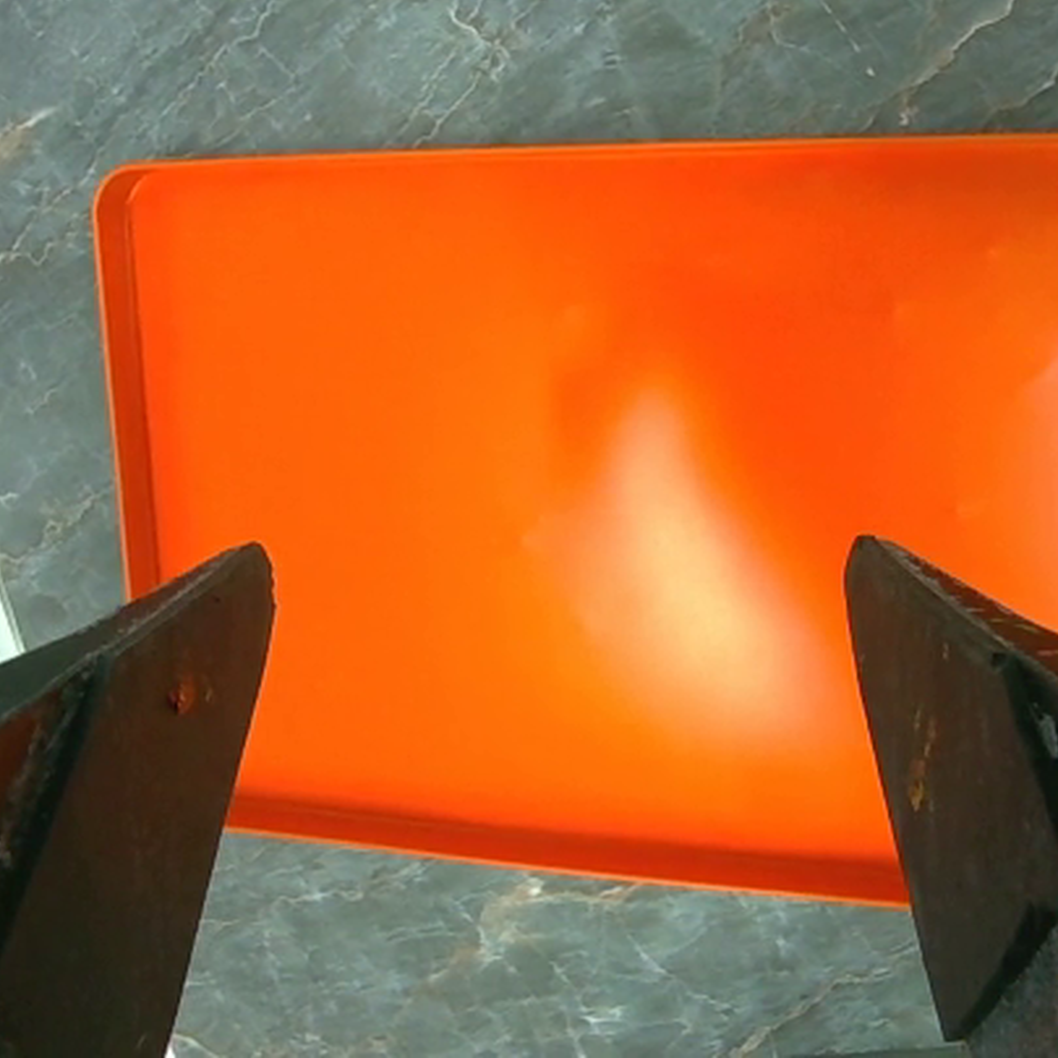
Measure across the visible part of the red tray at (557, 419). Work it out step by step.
True size ~ 20.8 cm
Opposite edges: (735, 145), (752, 887)
Size in the image = sqrt((752 - 735)**2 + (887 - 145)**2) = 742 px
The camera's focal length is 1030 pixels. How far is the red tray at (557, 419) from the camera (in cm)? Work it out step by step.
Depth = focal length * true size / size in the image = 1030 * 20.8 / 742 = 28.9 cm
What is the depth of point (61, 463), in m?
0.322
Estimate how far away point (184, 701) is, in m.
0.114
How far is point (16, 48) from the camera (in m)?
0.301
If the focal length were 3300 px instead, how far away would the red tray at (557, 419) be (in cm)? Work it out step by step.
Depth = focal length * true size / size in the image = 3300 * 20.8 / 742 = 92.5 cm
